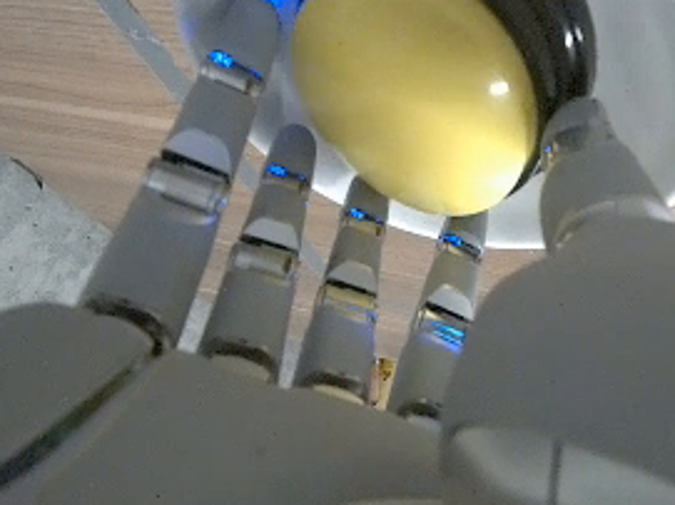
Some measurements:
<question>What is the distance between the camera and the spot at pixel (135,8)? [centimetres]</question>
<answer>Approx. 26.1 cm</answer>
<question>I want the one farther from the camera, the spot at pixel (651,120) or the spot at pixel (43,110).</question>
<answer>The spot at pixel (43,110)</answer>
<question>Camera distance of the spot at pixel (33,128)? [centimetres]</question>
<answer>Approx. 41.6 cm</answer>
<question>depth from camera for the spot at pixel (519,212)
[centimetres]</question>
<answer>Approx. 19.2 cm</answer>
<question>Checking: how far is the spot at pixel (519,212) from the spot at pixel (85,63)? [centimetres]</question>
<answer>Approx. 24.1 cm</answer>
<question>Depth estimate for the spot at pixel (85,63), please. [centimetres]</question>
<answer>Approx. 31.5 cm</answer>
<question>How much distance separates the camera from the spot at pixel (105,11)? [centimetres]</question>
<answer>Approx. 27.0 cm</answer>
